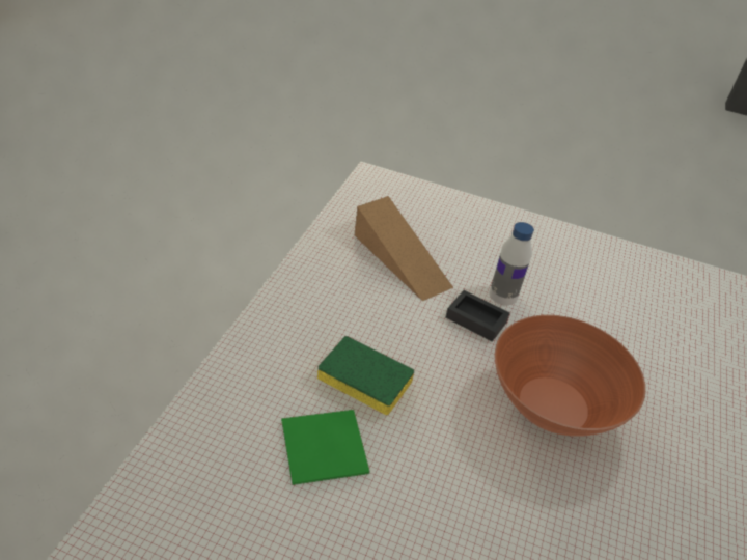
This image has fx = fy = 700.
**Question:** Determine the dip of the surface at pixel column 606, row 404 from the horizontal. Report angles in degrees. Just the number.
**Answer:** 51

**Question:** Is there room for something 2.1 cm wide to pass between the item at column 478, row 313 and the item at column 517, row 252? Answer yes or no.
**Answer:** yes

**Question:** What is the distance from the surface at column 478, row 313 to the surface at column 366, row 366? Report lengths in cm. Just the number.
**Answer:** 22.2

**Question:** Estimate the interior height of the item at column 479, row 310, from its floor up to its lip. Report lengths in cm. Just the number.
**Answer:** 1.3

